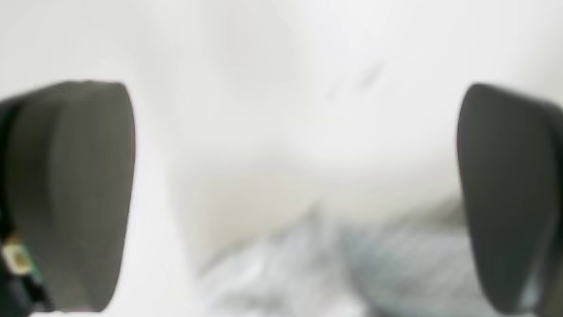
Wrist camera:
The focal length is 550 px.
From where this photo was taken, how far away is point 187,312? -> 0.223m
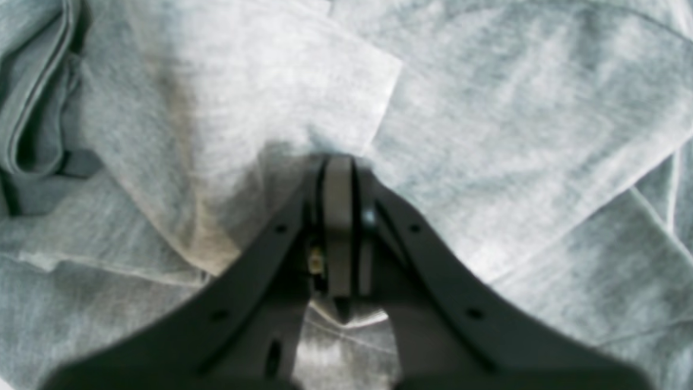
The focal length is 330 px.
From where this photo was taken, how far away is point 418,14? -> 0.112m
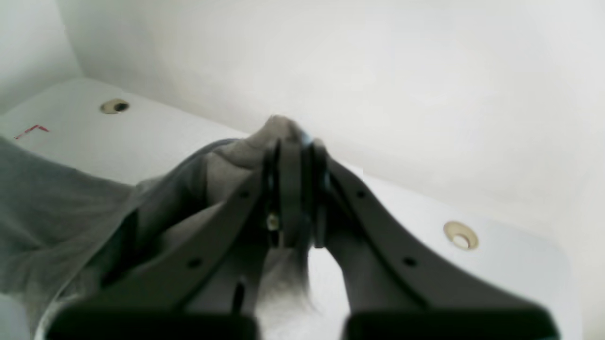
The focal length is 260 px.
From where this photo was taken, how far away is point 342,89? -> 0.563m
